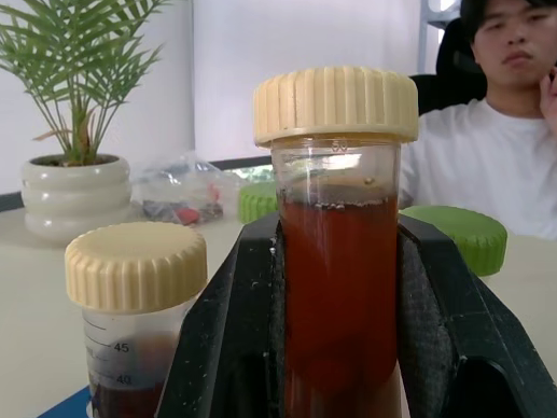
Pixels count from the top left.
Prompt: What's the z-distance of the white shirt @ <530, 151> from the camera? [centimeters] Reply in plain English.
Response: From the viewpoint of this photo, the white shirt @ <530, 151> is 75.7 centimeters away.

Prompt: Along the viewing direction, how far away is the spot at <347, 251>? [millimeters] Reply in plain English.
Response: The estimated depth of the spot at <347, 251> from the camera is 74 millimeters.

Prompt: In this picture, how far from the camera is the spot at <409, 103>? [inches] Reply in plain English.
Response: The depth of the spot at <409, 103> is 3.0 inches.

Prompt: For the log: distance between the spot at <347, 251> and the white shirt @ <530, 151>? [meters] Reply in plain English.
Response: The distance from the spot at <347, 251> to the white shirt @ <530, 151> is 0.827 meters.

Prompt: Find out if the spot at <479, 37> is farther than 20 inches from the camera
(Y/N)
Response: Y.

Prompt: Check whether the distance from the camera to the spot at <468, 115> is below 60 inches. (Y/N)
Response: Y.

